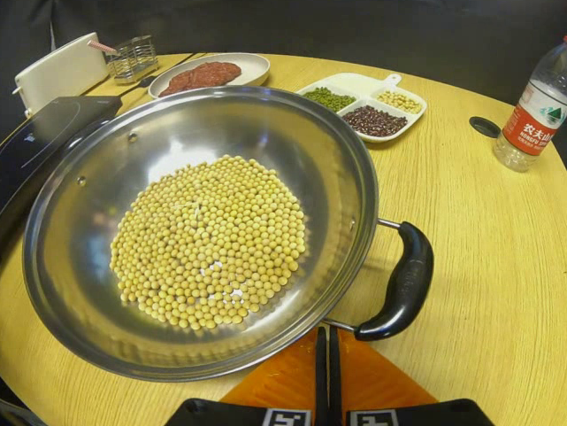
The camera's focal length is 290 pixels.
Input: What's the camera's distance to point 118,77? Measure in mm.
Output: About 490 millimeters
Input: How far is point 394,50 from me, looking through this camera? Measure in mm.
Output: About 443 millimeters
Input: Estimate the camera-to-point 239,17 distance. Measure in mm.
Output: About 505 millimeters
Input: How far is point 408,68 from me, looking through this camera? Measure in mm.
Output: About 461 millimeters
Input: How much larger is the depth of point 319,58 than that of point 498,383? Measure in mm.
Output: About 391 millimeters
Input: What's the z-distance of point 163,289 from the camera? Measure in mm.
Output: About 190 millimeters
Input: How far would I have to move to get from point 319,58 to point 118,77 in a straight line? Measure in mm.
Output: About 448 millimeters
